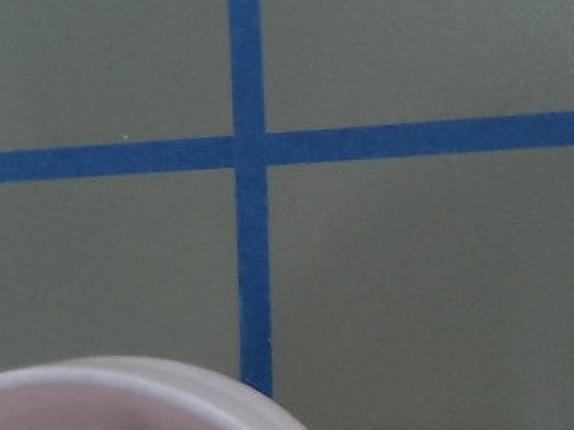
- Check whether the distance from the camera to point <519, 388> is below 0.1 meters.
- no
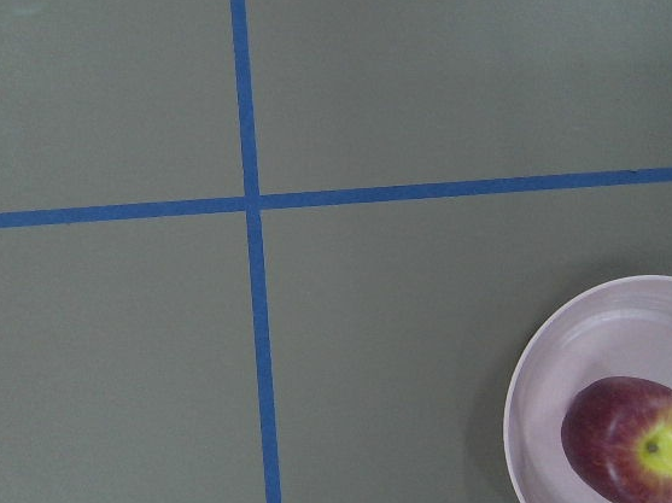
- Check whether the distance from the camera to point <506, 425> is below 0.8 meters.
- yes
